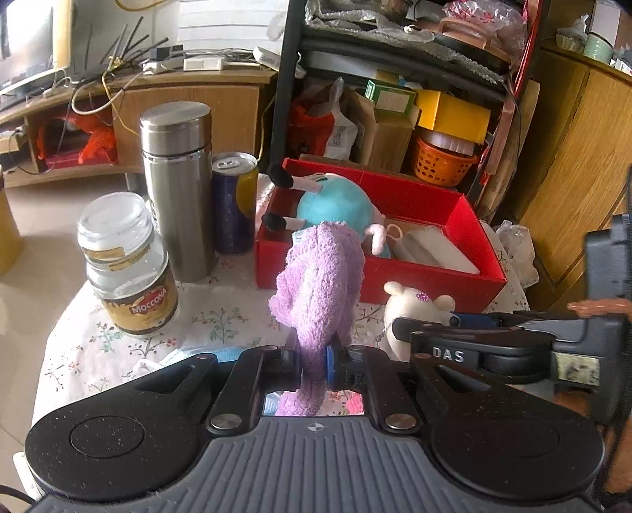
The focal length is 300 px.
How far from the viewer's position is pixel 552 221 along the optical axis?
2.134 ft

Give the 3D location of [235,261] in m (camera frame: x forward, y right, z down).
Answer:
(0.342, -0.095, -0.006)

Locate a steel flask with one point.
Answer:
(178, 190)

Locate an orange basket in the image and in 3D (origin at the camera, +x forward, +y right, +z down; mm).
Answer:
(442,162), at (778, 377, -308)

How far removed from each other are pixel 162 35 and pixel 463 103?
1009mm

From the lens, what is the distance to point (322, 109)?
0.69 meters

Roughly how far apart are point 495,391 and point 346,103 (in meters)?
0.83

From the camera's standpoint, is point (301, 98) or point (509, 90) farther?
point (301, 98)

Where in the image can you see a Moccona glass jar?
(126,264)

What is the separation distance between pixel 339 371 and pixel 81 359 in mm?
277

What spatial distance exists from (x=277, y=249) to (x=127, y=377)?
19.2cm

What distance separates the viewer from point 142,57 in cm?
57.7

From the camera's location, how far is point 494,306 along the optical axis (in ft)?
1.16

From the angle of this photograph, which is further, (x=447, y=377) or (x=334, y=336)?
(x=334, y=336)

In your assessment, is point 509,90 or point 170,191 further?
point 509,90

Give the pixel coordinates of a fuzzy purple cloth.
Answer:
(322, 284)

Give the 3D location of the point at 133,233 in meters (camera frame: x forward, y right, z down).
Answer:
(0.186, -0.134, -0.024)

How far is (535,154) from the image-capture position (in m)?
0.71

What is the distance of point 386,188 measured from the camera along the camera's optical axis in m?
0.42

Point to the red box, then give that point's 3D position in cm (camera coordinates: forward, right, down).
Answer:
(415,276), at (29.2, 10.3, 1.1)

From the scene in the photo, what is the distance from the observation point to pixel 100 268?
180 mm

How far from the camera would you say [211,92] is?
1.864ft
